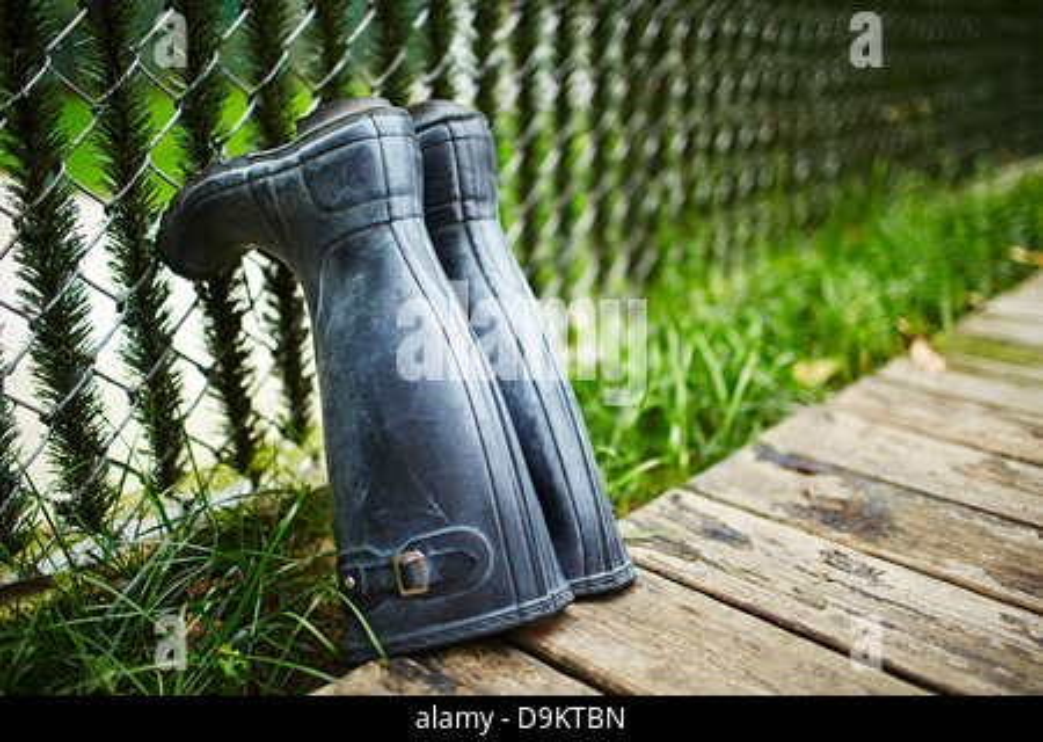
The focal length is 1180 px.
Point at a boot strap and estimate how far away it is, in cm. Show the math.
Location: (418, 566)
Edges: (341, 578), (487, 555)
Apparent size = √((487 − 341)² + (578 − 555)²) = 148 px
Real size ≈ 9.8 cm
Depth = focal length × real size ÷ apparent size = 1180 × 9.8 ÷ 148 = 78.1 cm
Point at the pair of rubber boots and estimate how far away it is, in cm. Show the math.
Location: (418, 372)
Edges: (316, 112), (520, 622)
Apparent size = √((520 − 316)² + (622 − 112)²) = 549 px
Real size ≈ 37.4 cm
Depth = focal length × real size ÷ apparent size = 1180 × 37.4 ÷ 549 = 80.4 cm
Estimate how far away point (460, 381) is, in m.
0.798
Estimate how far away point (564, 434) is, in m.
0.857
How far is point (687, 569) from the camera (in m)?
0.915
